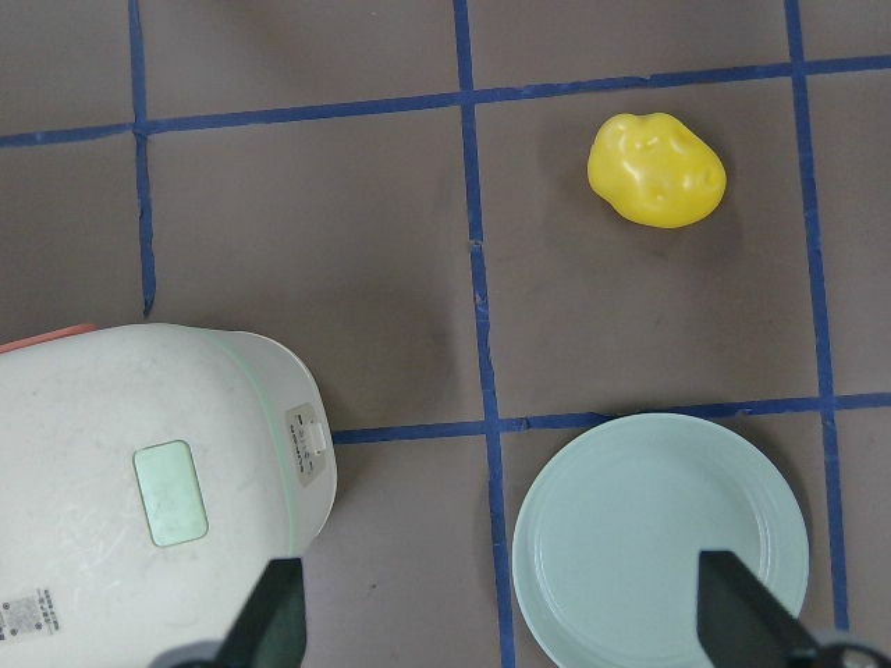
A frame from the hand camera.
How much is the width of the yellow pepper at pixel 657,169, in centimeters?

9.4

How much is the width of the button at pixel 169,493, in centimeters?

2.6

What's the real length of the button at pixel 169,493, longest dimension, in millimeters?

45

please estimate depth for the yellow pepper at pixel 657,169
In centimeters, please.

41.8

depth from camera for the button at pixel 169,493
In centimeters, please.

28.7

